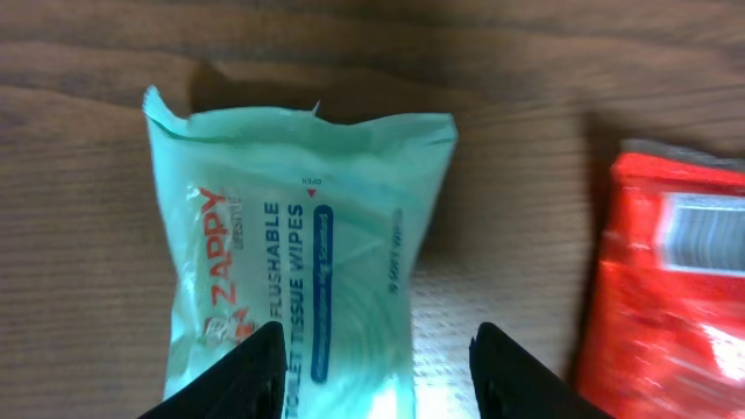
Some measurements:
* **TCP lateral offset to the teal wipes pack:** 2 cm left
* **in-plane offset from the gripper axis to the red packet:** 8 cm right, then 1 cm down
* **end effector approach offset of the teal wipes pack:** 3 cm
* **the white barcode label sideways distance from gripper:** 9 cm right
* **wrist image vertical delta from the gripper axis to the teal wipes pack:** 3 cm up
